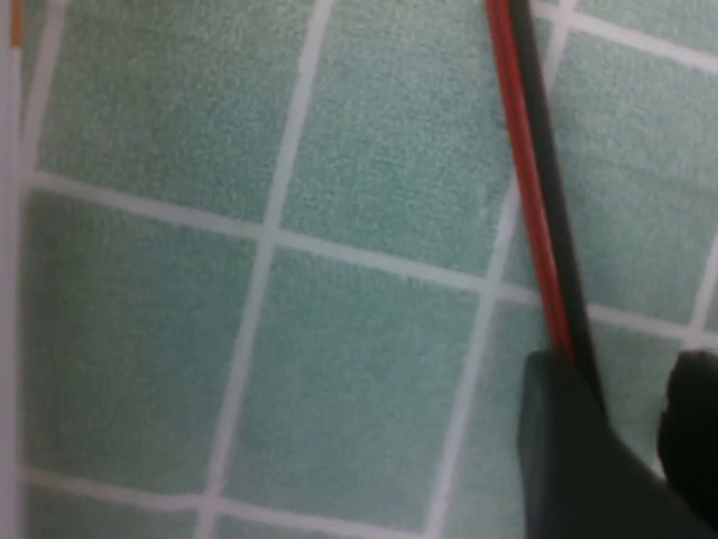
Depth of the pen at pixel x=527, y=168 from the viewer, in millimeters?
119 mm.
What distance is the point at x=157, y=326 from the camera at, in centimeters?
11.7 cm.
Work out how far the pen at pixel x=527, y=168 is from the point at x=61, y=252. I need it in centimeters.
8.1 cm.
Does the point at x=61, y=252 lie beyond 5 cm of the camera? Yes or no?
Yes.
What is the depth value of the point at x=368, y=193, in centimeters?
11.8 cm.
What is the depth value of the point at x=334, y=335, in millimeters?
120 mm.
